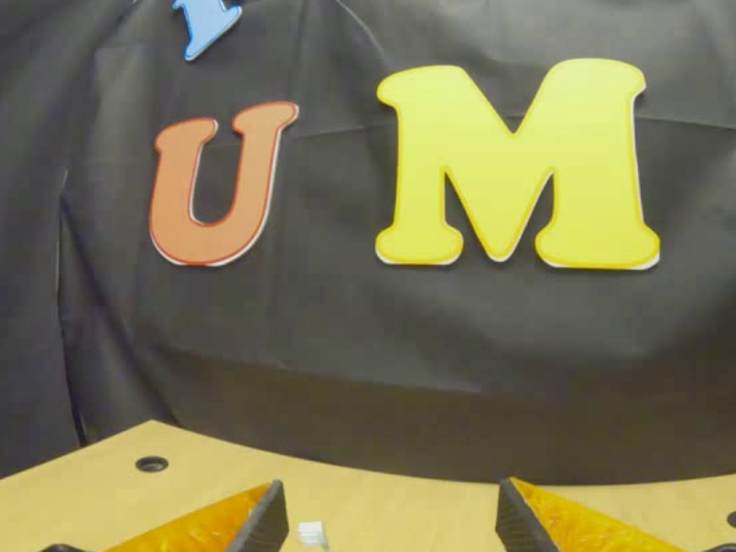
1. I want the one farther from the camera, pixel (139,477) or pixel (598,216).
Pixel (139,477)
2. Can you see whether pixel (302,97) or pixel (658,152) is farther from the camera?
Pixel (302,97)
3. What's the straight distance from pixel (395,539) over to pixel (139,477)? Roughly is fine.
422 mm
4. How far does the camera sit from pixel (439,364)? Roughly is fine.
541 mm
